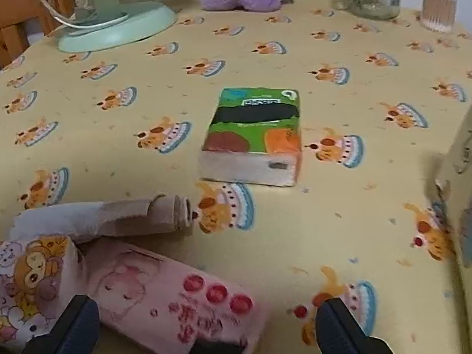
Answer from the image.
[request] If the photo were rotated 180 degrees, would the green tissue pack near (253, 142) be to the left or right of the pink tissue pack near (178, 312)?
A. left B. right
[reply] A.
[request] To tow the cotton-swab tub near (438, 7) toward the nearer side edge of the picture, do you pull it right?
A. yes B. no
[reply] A.
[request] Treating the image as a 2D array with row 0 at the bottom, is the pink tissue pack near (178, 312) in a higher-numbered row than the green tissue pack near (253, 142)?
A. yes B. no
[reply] B.
